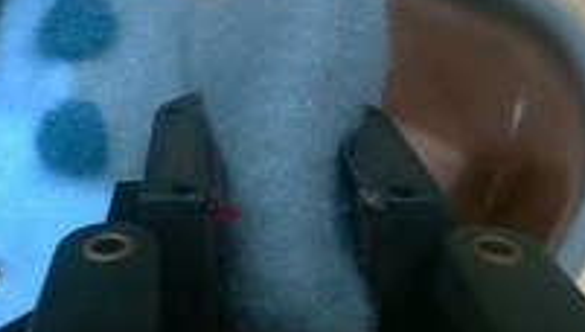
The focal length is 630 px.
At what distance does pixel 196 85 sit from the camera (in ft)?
0.329

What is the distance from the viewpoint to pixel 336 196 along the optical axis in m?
0.085

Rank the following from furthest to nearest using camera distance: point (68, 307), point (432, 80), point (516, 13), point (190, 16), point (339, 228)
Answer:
point (432, 80) > point (516, 13) > point (190, 16) > point (339, 228) > point (68, 307)

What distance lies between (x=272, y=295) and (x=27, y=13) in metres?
0.074

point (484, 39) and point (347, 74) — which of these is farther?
point (484, 39)

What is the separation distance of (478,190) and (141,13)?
127 millimetres

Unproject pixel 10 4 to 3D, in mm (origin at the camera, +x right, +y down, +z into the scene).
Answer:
(-53, -31, 112)

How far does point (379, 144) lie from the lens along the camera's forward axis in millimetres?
89

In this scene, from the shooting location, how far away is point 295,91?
8.8 centimetres

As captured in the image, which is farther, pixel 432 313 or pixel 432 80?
pixel 432 80

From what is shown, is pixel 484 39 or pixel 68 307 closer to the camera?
pixel 68 307

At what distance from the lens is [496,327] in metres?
0.063

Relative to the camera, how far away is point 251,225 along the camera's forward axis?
0.083 metres

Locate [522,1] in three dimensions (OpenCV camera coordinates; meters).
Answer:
(0.045, -0.033, 0.129)

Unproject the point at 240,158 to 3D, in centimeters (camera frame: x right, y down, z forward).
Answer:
(-0.7, -0.1, 8.8)

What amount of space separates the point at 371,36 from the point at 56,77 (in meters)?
0.059

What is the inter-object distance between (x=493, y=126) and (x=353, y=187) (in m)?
0.104

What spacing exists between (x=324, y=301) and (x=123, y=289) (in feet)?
0.087

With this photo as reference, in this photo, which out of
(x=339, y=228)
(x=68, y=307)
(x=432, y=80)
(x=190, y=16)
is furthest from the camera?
(x=432, y=80)

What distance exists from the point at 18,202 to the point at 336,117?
0.063 metres

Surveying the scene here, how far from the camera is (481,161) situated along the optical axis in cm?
19.6

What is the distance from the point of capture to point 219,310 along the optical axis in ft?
0.262

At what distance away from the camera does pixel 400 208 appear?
7.5 cm
